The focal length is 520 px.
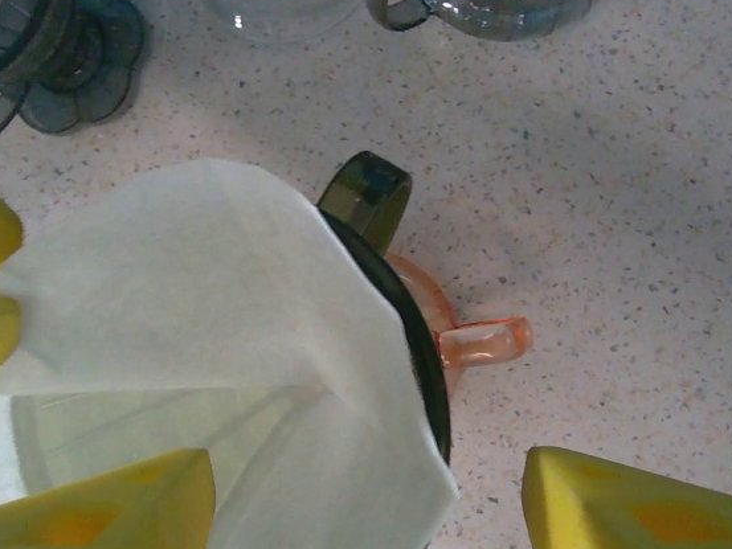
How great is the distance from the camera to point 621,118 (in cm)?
25.6

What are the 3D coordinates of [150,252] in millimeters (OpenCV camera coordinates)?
(-47, -5, 112)

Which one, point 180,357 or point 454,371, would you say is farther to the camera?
point 454,371

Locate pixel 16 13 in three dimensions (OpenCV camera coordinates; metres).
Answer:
(-0.192, -0.143, 0.281)

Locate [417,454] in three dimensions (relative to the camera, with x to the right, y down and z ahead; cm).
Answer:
(1.0, 3.6, 10.2)

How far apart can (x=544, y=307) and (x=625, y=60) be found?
12.9cm

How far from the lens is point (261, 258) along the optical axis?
0.350 ft

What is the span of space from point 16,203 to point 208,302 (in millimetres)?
266

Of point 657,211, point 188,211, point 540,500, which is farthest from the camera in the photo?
point 657,211

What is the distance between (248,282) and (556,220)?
0.194m

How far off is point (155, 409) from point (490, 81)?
22.5 cm

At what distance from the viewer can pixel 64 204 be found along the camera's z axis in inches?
11.89

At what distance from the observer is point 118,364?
0.115 meters

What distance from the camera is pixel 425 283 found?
0.874 feet

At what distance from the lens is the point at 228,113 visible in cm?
28.8

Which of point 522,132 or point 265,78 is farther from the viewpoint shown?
point 265,78

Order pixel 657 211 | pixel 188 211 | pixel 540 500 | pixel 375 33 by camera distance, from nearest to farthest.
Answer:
1. pixel 540 500
2. pixel 188 211
3. pixel 657 211
4. pixel 375 33

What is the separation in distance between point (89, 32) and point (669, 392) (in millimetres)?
358

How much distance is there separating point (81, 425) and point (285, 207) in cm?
7.9

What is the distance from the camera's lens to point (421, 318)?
0.105 meters

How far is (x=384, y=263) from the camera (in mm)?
106

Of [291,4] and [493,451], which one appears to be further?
[291,4]

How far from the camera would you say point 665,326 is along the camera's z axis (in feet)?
0.820
